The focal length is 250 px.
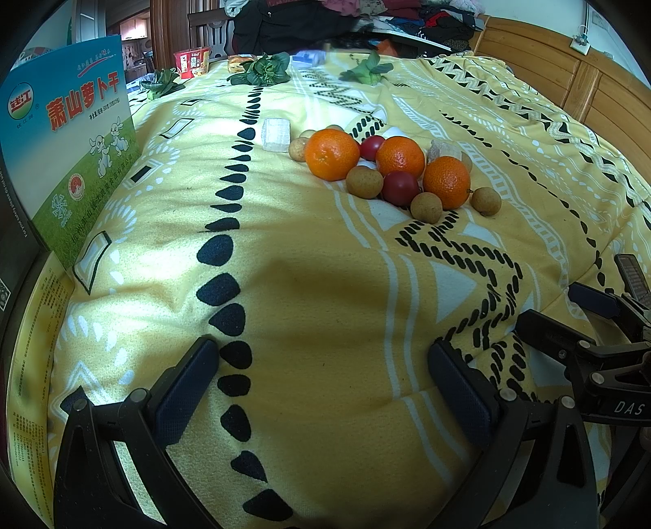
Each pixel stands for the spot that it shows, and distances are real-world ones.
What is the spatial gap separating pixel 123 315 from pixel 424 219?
0.181m

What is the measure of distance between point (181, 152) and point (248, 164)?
7.0 centimetres

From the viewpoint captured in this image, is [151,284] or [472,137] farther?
[472,137]

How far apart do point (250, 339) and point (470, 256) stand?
0.122 m

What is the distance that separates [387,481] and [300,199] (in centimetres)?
15.1

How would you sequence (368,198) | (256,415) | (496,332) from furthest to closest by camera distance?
(368,198) > (496,332) > (256,415)

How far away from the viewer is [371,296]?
96 millimetres

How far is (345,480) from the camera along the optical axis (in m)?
0.061

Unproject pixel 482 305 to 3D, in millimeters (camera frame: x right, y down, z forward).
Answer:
(75, 16, 102)

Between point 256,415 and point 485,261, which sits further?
point 485,261

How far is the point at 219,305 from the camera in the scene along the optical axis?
0.088m

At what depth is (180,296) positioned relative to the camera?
0.090 m

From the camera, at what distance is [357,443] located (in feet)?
0.231

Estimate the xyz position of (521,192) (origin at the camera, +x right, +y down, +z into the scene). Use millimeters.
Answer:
(194, -78, 183)

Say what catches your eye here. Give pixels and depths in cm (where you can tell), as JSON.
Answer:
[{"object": "wooden headboard", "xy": [570, 73]}, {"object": "yellow patterned bedspread", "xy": [309, 285], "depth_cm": 9.4}, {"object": "red cup", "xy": [191, 63]}]

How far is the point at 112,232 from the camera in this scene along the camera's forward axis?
10.9 cm

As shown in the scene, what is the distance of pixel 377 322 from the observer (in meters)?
0.095

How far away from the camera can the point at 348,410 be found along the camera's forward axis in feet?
0.259
